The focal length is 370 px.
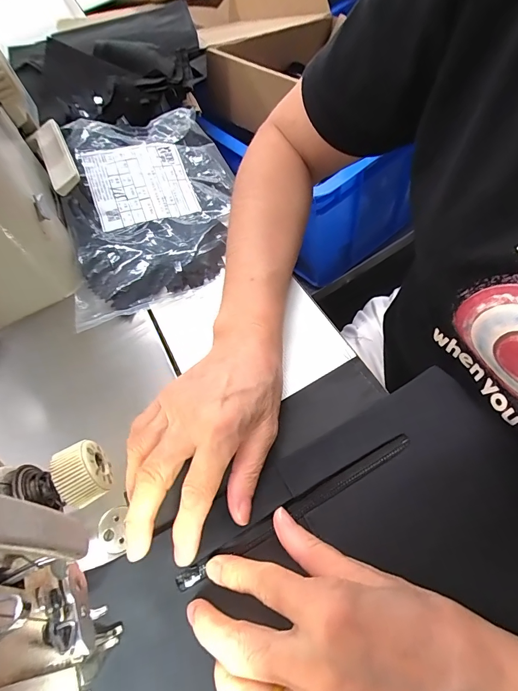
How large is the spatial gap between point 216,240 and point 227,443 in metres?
0.209

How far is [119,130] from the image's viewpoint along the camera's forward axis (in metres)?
0.363

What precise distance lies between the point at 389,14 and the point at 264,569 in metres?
0.322

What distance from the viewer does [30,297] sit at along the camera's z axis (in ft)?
1.067

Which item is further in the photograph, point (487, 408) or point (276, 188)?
point (276, 188)

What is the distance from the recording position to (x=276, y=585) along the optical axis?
173mm

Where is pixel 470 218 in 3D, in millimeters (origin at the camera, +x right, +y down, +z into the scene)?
(117, -70, 204)

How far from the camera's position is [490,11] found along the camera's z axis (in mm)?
182

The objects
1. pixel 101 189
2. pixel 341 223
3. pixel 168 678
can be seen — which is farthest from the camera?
pixel 341 223

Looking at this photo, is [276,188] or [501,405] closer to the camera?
[501,405]

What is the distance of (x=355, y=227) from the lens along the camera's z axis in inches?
21.93

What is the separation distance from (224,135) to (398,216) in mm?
306

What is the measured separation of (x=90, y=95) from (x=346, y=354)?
1.443 ft

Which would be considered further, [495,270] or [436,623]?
[495,270]

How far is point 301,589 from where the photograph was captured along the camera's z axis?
0.538ft

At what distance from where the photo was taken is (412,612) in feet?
0.507

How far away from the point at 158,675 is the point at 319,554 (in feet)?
0.335

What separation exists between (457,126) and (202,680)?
1.082 feet

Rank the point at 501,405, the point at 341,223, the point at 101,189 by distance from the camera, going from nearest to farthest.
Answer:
1. the point at 501,405
2. the point at 101,189
3. the point at 341,223

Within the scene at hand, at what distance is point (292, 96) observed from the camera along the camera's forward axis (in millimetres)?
306

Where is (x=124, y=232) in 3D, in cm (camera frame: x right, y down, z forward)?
(-11.9, -10.0, 32.5)

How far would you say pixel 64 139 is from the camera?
34.7 centimetres

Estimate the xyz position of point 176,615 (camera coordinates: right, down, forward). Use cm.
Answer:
(-4.5, 14.7, 20.0)
